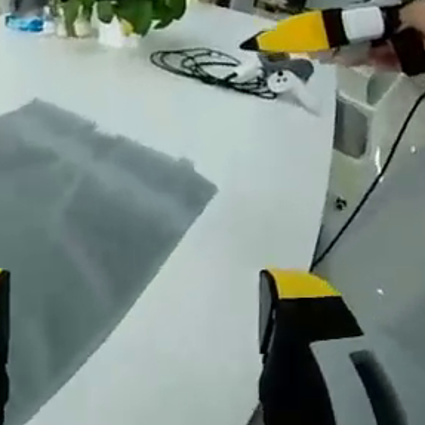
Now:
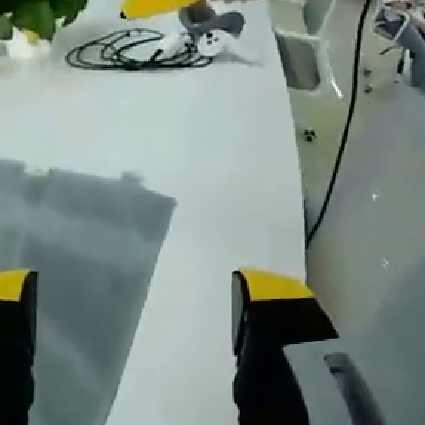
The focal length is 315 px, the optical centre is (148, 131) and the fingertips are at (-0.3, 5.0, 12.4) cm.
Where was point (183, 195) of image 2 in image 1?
[224, 188]
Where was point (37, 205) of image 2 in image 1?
[102, 157]
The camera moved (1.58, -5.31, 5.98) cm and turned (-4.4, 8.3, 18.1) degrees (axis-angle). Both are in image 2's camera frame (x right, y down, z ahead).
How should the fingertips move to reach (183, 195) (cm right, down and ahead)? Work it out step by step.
Same point in image 1: (224, 188)
Lens distortion: small
With the camera's turn undone = (224, 188) rotated by (4.4, -8.3, -18.1) degrees = (187, 144)
Disparity in y = 144 − 195 = -51 px
Pixels from centre = 144 − 131 = 13 px
Depth = (focal length × move down − pixels from centre × move ahead) ÷ disparity = (315 × (-5.31) − 13 × 5.98) ÷ (-51) = (-1672.65 − 77.74) ÷ (-51) = -1750.39 ÷ (-51) = 34.3 cm
Right of the camera ≈ 3.9 cm
Down from the camera ≈ 7.1 cm
Offset = (right, down, depth) − fingertips = (3.9, 7.1, 34.3) − (-0.3, 5.0, 12.4) = (4.2, 2.1, 21.9) cm
Would the fingertips close on that exact spot? no
